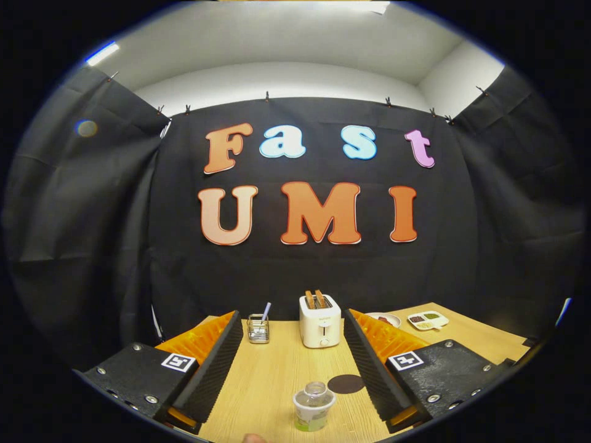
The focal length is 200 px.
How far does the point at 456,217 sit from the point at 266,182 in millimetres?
1037

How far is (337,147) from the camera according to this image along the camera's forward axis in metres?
0.900

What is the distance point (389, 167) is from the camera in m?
0.890

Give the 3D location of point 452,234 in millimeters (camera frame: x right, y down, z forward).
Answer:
(850, 71, 851)

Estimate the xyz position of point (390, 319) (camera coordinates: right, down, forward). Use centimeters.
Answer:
(38.3, 44.3, 65.3)

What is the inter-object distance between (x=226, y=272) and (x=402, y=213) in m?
0.862

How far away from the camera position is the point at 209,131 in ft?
2.999

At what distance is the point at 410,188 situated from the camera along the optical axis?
87.8 centimetres

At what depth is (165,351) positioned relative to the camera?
2.41 inches

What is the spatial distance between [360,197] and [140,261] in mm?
1093

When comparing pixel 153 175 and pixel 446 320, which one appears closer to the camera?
pixel 446 320

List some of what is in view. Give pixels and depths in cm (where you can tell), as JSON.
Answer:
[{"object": "wire holder", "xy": [258, 328]}, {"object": "small clear container", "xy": [313, 405]}, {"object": "light wooden table", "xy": [271, 382]}, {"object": "dark round coaster", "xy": [346, 384]}, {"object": "divided dish", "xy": [428, 319], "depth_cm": 58.3}, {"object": "small plate", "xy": [384, 319]}]

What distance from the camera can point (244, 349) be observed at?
50.1 centimetres

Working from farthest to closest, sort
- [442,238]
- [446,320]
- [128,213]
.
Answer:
[442,238] > [128,213] > [446,320]

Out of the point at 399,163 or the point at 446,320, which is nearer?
the point at 446,320

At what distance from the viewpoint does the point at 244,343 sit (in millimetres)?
538

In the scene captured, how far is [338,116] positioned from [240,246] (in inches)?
35.66

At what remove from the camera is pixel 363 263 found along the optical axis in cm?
82.5
